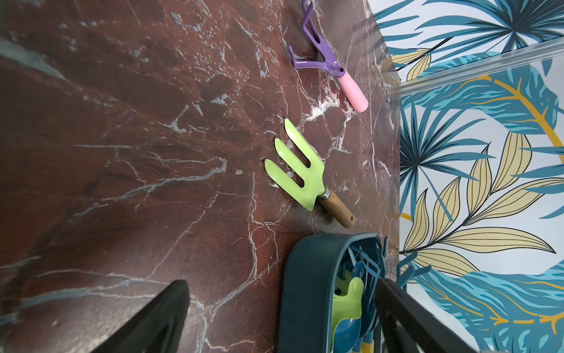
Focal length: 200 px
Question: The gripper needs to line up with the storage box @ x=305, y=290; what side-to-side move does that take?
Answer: About 0.022 m right.

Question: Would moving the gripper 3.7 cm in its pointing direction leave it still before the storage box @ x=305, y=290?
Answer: Yes.

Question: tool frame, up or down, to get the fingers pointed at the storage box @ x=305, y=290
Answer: Go down.

